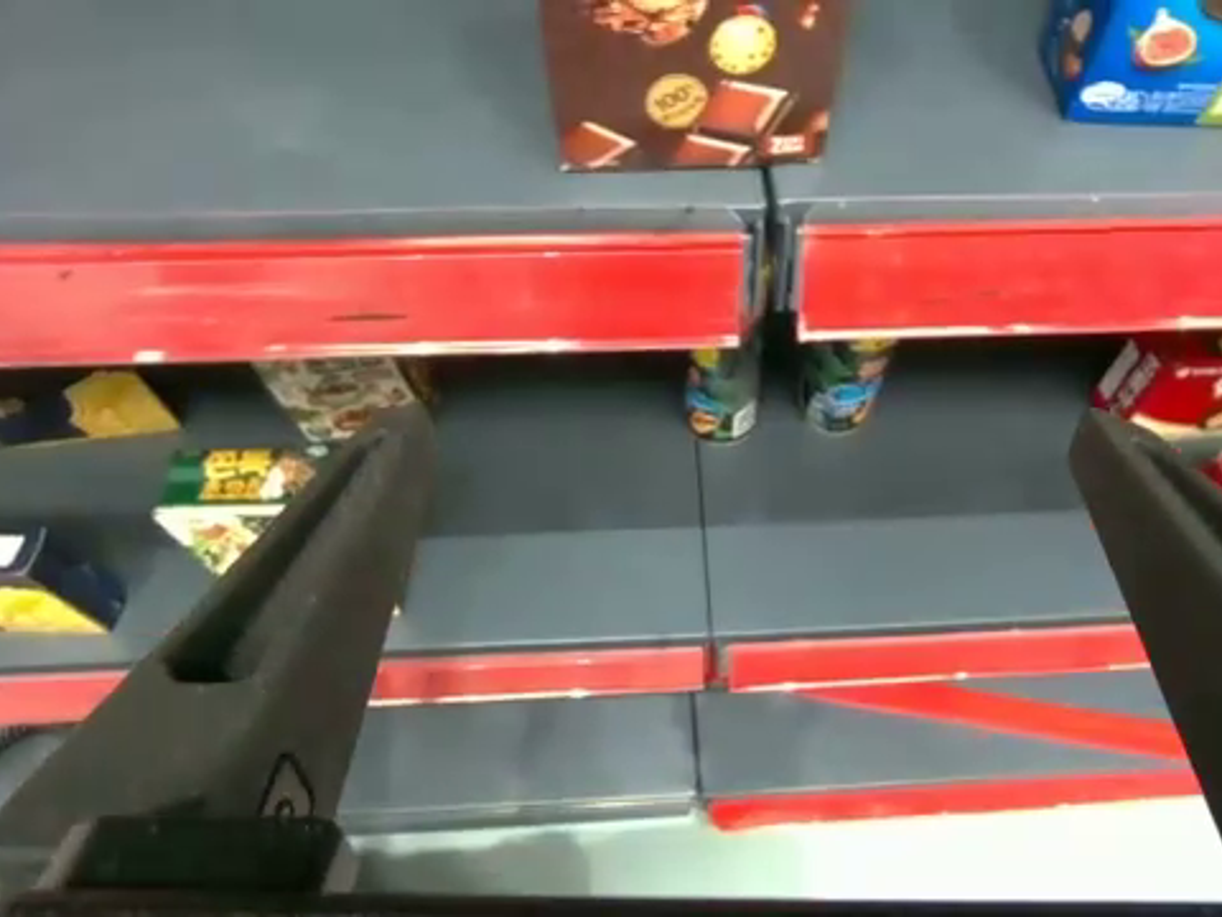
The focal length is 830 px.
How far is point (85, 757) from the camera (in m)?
0.064
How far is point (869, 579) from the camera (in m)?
0.587
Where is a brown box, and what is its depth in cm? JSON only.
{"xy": [693, 80], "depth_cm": 27.3}
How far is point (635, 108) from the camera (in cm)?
27.8
